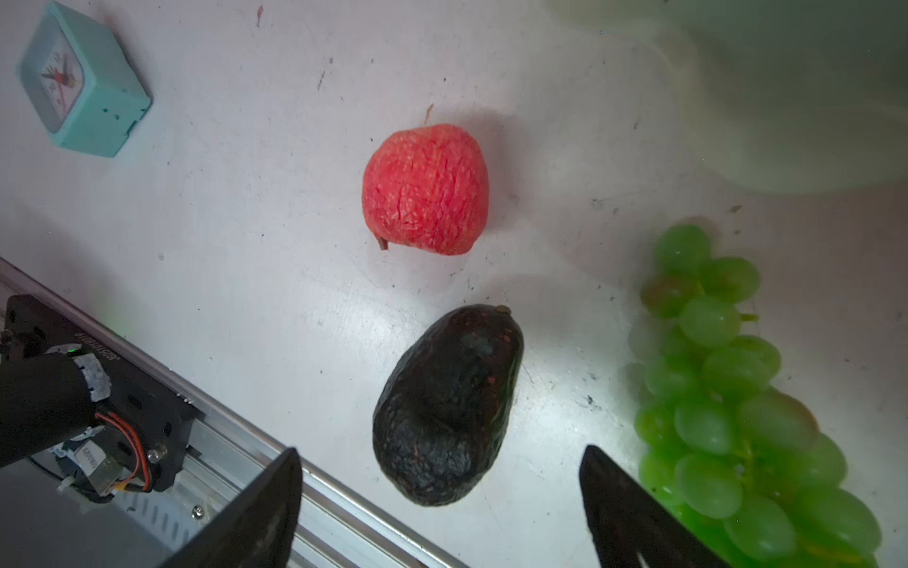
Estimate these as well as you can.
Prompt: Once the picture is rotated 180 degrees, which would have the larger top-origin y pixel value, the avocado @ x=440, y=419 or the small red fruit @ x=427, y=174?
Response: the small red fruit

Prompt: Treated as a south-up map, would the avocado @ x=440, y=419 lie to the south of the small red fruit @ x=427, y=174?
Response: no

